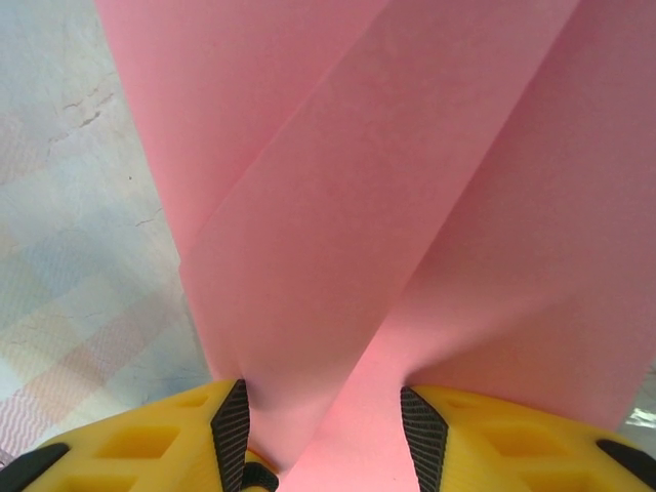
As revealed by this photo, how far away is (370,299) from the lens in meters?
0.072

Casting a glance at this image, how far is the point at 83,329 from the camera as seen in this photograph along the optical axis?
164 millimetres

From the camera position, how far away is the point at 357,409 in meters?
0.096

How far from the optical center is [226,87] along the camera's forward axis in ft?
0.220

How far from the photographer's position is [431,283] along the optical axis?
68mm

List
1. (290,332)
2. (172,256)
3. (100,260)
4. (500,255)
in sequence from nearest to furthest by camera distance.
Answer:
(500,255) < (290,332) < (172,256) < (100,260)

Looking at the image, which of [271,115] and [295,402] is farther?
[295,402]

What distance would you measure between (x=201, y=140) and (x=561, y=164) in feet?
0.195

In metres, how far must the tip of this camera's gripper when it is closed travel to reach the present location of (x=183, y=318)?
0.054

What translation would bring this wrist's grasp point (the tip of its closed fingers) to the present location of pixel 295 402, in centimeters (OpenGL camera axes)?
(-0.8, -0.1, -0.1)

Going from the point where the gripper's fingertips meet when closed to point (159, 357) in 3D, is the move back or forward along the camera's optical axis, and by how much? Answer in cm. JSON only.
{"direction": "forward", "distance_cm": 5.0}

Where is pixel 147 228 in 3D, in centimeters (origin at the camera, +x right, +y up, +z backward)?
(-4.7, 0.5, -10.6)

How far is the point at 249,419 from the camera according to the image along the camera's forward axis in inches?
3.71

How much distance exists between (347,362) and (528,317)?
36mm

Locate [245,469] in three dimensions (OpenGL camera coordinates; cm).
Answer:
(-2.1, -6.1, -10.9)

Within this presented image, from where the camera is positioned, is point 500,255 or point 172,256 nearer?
point 500,255

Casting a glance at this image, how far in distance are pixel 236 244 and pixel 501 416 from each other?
56mm

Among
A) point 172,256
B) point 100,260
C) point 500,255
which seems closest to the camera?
point 500,255

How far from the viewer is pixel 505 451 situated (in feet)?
0.227

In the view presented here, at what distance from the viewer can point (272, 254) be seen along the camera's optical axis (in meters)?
0.073

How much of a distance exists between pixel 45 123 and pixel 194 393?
3.17 inches

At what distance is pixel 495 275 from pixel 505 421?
0.086 ft

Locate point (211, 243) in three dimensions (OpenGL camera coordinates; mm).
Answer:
(-21, 1, -77)

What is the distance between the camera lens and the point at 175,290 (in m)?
0.115

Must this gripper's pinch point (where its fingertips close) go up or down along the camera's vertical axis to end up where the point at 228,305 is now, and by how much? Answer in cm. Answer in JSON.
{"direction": "up", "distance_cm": 2.3}

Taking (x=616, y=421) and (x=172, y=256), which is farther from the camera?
(x=172, y=256)

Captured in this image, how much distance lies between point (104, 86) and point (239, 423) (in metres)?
0.078
